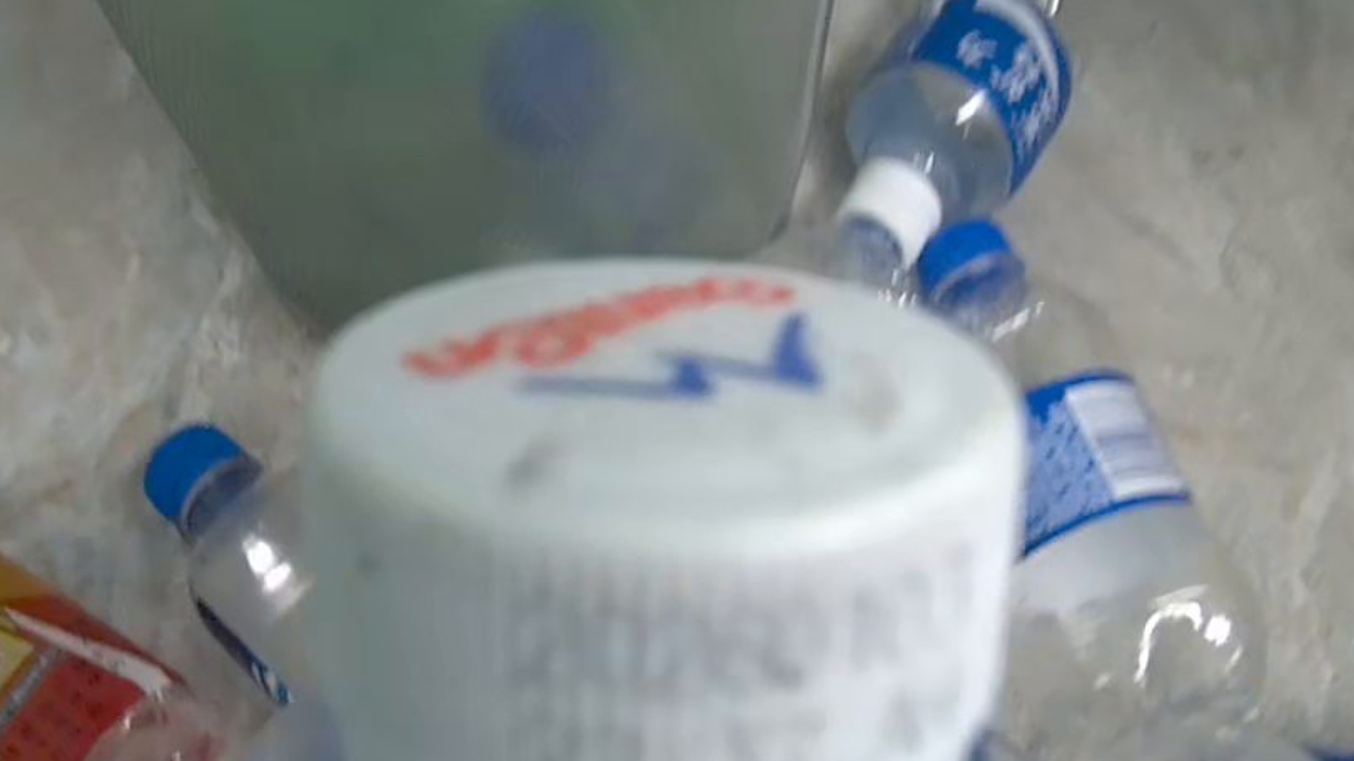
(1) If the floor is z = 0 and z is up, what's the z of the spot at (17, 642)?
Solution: Around 2.2 inches
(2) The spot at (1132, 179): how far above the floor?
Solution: Around 0.0 inches
